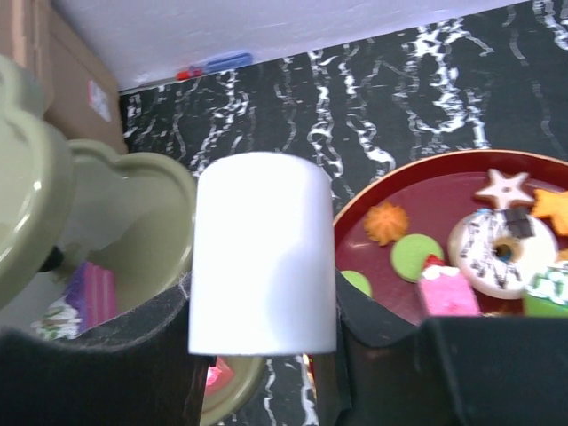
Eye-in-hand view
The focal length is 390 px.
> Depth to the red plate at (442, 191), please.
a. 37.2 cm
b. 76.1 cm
a
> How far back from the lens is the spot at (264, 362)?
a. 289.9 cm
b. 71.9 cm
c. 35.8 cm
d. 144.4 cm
c
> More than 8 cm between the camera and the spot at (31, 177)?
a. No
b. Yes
b
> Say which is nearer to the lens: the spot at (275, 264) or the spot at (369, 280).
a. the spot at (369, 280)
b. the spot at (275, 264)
b
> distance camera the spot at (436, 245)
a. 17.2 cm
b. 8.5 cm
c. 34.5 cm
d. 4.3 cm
c
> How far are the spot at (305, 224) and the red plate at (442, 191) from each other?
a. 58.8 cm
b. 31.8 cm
b
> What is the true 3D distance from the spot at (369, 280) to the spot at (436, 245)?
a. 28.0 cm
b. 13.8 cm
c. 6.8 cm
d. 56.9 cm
c
